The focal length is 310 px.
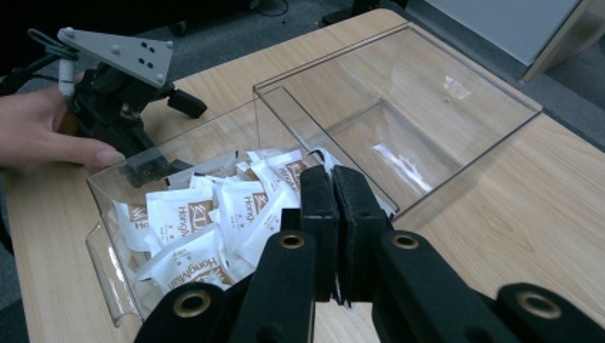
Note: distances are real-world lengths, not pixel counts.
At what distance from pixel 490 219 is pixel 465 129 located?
0.320ft

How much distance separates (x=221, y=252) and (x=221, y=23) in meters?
1.571

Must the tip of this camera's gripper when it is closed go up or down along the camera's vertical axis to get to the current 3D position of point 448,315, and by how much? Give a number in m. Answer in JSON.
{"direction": "down", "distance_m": 0.017}

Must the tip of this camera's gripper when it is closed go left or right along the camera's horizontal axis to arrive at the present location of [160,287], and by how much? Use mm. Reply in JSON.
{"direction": "left", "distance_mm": 98}

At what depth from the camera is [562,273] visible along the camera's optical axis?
29.0cm

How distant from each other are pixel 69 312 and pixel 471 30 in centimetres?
177.2

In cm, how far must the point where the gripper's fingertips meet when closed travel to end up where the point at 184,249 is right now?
14.2

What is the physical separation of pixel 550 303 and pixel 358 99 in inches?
13.57

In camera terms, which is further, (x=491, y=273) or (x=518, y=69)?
(x=518, y=69)

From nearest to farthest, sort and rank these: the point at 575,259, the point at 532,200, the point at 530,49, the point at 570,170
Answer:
the point at 575,259, the point at 532,200, the point at 570,170, the point at 530,49

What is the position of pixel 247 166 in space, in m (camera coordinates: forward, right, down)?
(0.291, -0.051, -0.004)

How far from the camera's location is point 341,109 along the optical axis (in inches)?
14.75

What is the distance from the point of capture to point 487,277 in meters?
0.285

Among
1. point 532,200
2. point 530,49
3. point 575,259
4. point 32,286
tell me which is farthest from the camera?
point 530,49

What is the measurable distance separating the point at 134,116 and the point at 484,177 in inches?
14.53

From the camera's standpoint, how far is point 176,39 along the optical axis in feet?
4.740

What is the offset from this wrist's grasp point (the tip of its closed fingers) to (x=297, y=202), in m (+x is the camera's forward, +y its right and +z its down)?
(0.142, -0.012, 0.019)

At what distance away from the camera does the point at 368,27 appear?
20.11 inches

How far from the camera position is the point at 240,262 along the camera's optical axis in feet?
0.743

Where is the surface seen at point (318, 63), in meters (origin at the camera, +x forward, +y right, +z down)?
(0.281, 0.015, -0.097)

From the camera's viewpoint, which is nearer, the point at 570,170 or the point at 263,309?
the point at 263,309

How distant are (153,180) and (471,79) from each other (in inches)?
11.95

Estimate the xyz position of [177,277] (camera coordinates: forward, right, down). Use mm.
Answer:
(208, -84, 72)

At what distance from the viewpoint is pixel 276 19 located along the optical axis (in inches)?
61.98

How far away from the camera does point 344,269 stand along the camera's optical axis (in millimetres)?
81

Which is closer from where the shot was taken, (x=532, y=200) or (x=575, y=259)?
(x=575, y=259)

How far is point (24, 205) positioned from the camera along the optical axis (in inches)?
12.20
